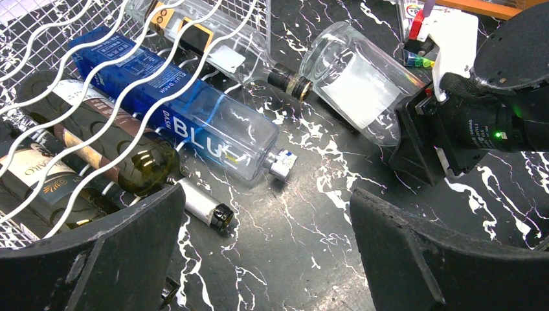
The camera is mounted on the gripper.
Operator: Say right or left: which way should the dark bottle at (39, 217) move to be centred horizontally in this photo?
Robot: right
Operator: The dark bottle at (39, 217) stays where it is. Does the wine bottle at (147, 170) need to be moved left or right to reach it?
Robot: left
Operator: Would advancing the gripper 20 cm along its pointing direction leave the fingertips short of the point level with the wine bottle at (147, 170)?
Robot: no
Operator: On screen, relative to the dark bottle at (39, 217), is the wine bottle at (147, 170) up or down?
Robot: up
